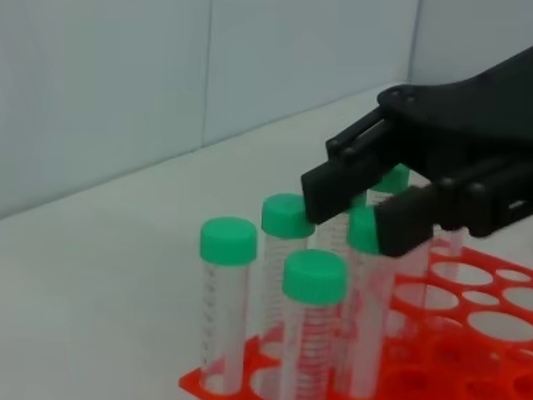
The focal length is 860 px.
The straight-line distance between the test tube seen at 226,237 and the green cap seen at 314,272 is 4 centimeters.
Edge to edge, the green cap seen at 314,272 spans 2 centimeters.
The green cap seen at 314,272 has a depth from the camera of 29 centimeters.
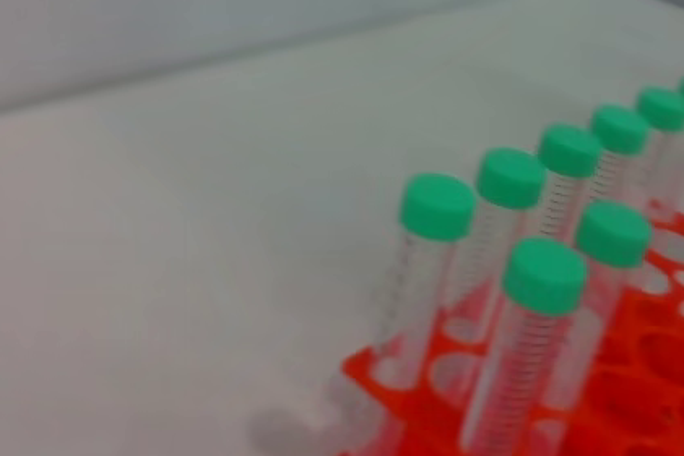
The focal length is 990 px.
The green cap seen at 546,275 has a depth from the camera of 26 centimeters.
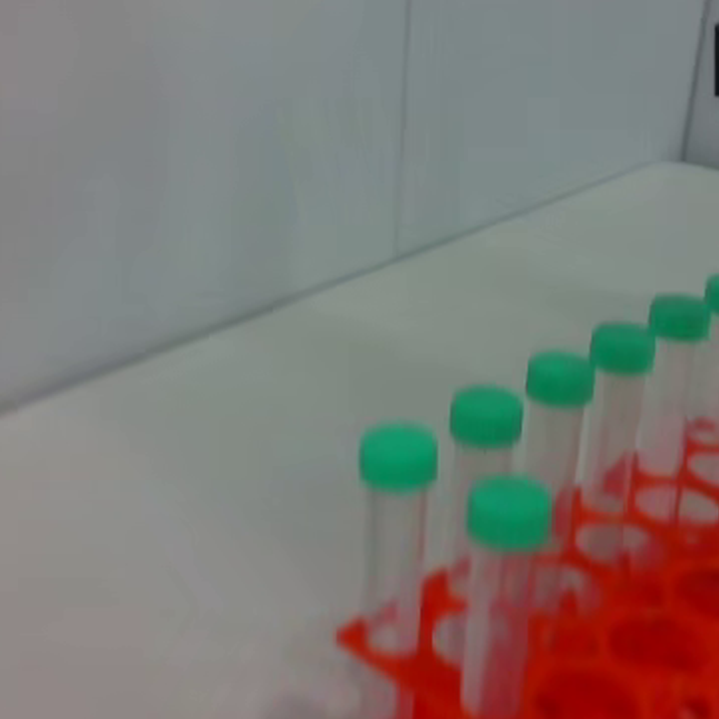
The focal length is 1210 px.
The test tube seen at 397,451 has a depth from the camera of 32 centimeters.
